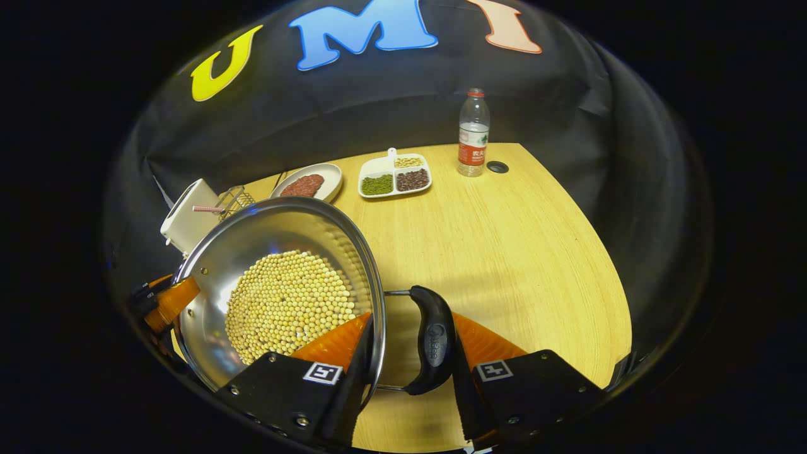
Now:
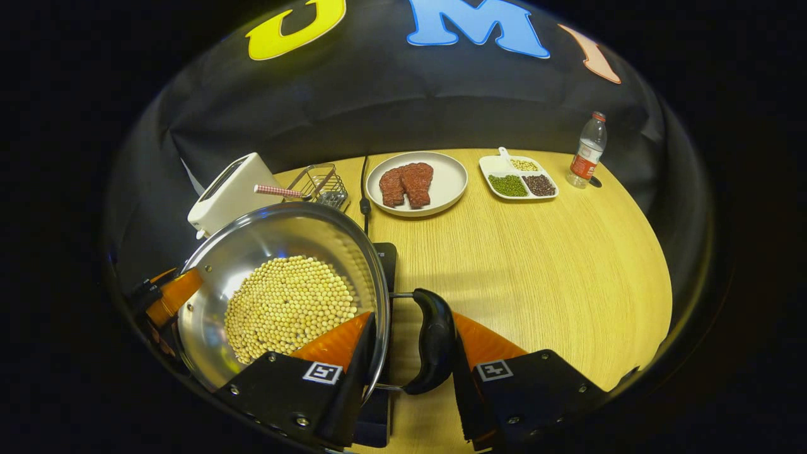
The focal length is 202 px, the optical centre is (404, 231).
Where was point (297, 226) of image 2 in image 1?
moved
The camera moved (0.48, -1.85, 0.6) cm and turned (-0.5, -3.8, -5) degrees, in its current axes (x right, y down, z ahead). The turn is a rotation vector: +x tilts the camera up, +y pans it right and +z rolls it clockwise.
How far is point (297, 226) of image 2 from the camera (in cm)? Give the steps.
In image 1: it moved, so can't triangulate
Depth by eye ~ 19.6 cm
